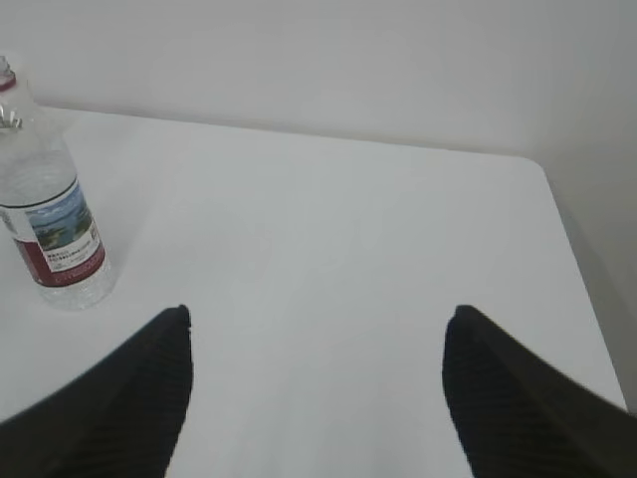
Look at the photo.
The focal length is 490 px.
Find the distance between the surface at (367,202) and the camera. Answer in cm. Answer in JSON.
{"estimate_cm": 57.6}
Find the distance between the surface at (577,151) and the camera. Answer in cm. Answer in JSON.
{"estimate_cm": 64.1}
Find the distance between the surface at (248,368) and the camera. Answer in cm. Answer in JSON.
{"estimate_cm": 40.7}
Find the distance between the surface at (458,393) and the camera. Answer in cm. Answer in JSON.
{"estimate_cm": 10.6}
Find the distance between the surface at (503,444) and the camera. Answer in cm. Answer in JSON.
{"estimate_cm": 8.7}
Find the distance between the surface at (350,328) and the camera. Answer in cm. Answer in JSON.
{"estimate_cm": 44.1}
